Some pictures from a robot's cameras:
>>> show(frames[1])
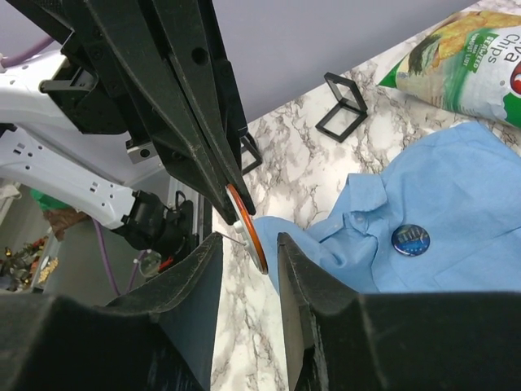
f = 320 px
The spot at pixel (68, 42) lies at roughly 0.237 m from the camera.
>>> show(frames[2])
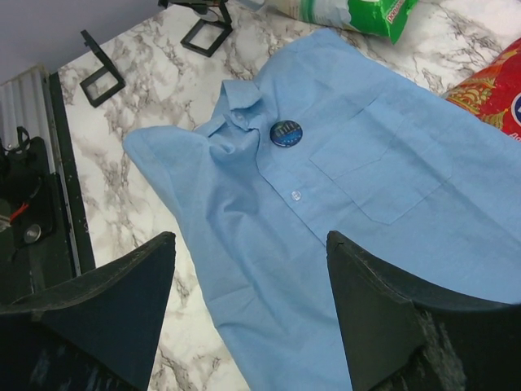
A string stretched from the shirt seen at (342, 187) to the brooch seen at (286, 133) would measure 0.113 m.
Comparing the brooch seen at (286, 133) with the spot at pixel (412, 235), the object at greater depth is the brooch seen at (286, 133).
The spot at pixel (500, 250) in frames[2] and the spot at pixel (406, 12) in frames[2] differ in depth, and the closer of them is the spot at pixel (500, 250) in frames[2].
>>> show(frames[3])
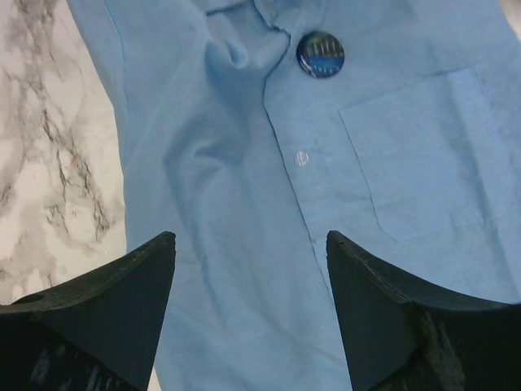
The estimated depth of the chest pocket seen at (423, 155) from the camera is 0.267 m.
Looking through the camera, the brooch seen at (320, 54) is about 0.281 m away.
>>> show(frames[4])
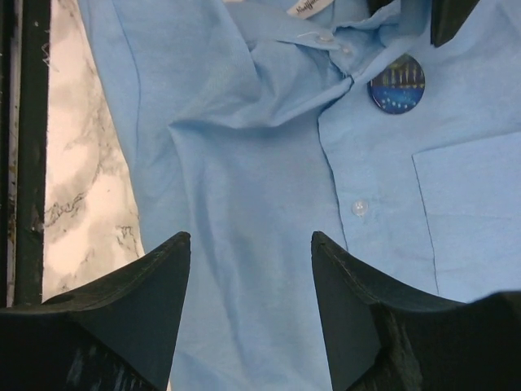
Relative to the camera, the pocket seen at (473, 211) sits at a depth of 0.228 m.
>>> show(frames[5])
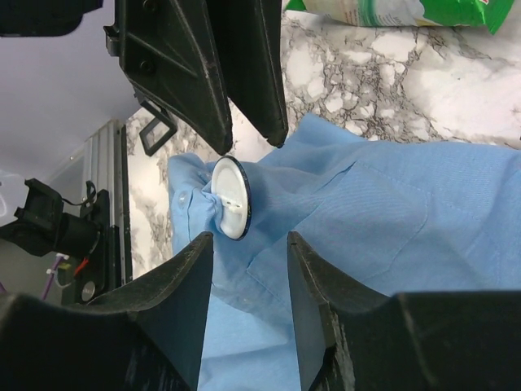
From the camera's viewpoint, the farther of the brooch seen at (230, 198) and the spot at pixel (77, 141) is the spot at pixel (77, 141).
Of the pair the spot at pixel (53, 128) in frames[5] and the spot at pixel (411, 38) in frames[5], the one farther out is the spot at pixel (53, 128) in frames[5].
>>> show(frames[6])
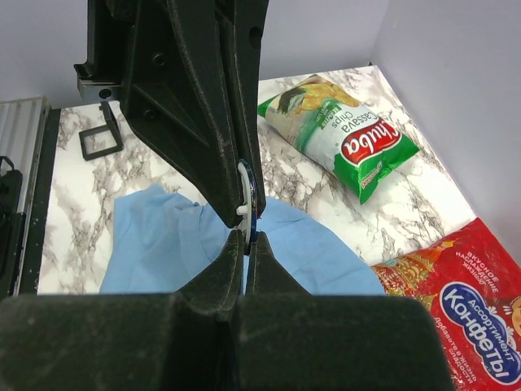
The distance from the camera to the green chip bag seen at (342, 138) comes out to 0.517 m.
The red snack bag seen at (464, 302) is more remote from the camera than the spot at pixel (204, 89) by 0.298 m.
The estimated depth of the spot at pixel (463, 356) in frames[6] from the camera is 0.391 m.
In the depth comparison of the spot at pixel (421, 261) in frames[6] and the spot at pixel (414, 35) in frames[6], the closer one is the spot at pixel (421, 261) in frames[6].
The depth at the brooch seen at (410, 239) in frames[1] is 0.396 m.
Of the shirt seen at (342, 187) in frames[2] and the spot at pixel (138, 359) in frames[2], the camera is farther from the shirt seen at (342, 187) in frames[2].
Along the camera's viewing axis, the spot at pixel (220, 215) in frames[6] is 0.152 m out.
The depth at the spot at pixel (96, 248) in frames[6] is 0.498 m.
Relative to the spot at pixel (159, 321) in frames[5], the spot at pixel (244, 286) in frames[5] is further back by 0.110 m.
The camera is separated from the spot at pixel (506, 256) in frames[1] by 0.323 m.
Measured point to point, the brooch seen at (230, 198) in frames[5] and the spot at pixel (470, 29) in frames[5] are 0.346 m apart.
